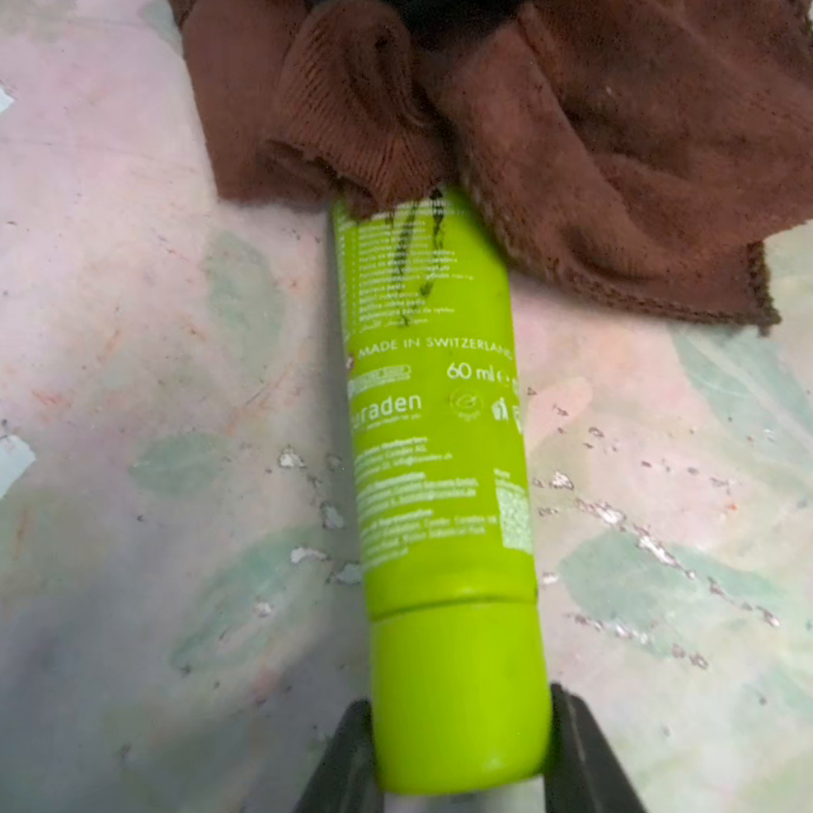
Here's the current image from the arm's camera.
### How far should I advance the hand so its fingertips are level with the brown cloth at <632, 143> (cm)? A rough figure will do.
~7 cm

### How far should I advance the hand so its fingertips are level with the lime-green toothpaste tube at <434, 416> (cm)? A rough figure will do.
~2 cm

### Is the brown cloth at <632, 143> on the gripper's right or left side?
Right

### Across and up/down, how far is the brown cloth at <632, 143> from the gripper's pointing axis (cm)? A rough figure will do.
4 cm to the right, then 8 cm up

